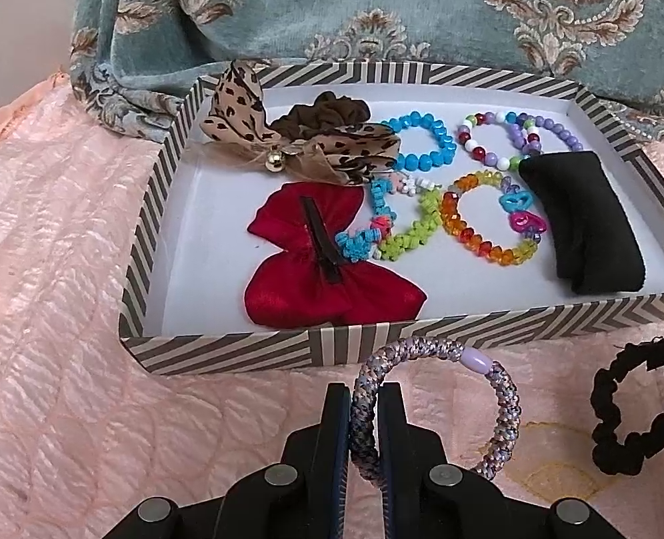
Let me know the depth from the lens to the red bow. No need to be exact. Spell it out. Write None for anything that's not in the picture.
Nineteen centimetres.
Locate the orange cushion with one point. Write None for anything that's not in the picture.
None
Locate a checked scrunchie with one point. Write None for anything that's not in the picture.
None
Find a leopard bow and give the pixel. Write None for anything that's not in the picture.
(259, 126)
